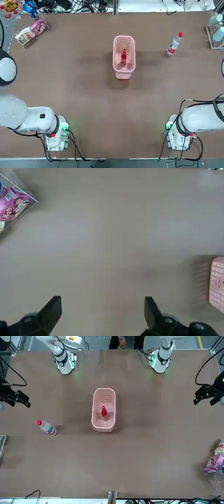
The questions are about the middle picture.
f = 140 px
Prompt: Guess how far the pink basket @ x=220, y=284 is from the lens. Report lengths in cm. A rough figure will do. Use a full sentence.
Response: The pink basket @ x=220, y=284 lies at roughly 60 cm from the camera.

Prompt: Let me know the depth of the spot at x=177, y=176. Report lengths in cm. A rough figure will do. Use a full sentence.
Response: The camera sees the spot at x=177, y=176 at a depth of 62 cm.

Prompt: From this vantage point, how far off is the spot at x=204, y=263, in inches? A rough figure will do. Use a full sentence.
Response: Looking through the camera, the spot at x=204, y=263 is about 26 in away.

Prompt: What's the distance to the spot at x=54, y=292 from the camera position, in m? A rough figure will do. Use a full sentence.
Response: The depth of the spot at x=54, y=292 is 0.63 m.

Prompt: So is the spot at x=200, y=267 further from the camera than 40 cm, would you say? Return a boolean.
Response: true

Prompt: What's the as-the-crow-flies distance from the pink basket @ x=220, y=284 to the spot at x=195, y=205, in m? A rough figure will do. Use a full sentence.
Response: The distance separating the pink basket @ x=220, y=284 and the spot at x=195, y=205 is roughly 0.36 m.

